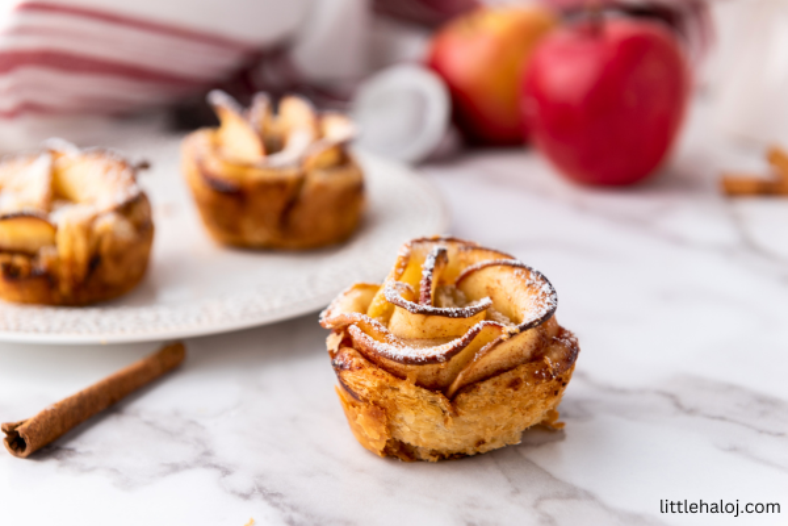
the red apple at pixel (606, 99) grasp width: 79 millimetres.
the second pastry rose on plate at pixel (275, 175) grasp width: 78 millimetres.
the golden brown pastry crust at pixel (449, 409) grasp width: 66 millimetres.
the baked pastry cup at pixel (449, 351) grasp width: 68 millimetres.
